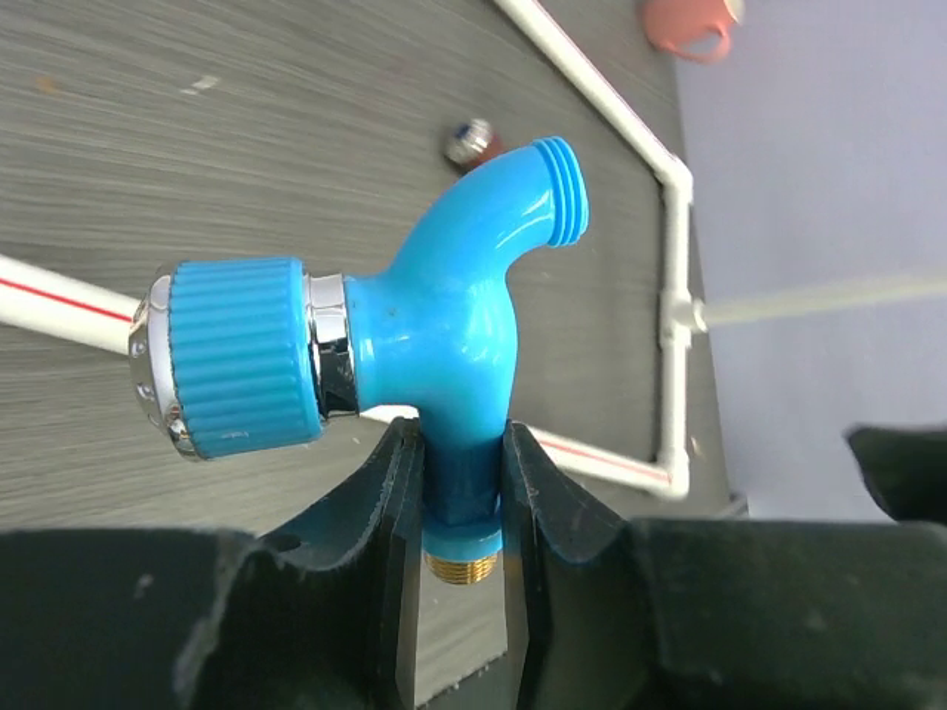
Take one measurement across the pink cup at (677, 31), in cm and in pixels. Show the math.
Physical size ≈ 10.1 cm
Opposite edges: (645, 31), (728, 31)
Apparent size = 728 − 645 = 83 px
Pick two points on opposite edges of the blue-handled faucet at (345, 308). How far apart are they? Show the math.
Physical size ≈ 6.5 cm
Opposite edges: (179, 264), (515, 353)
Apparent size = √((515 − 179)² + (353 − 264)²) = 348 px
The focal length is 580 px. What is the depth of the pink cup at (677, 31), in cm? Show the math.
Depth = focal length × physical size ÷ apparent size = 580 × 10.1 ÷ 83 = 70.6 cm
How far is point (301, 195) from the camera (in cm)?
34.4
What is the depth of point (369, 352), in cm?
10.4
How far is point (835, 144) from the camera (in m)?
0.733
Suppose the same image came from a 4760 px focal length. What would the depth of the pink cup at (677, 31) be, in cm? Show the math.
Depth = focal length × physical size ÷ apparent size = 4760 × 10.1 ÷ 83 = 579.2 cm
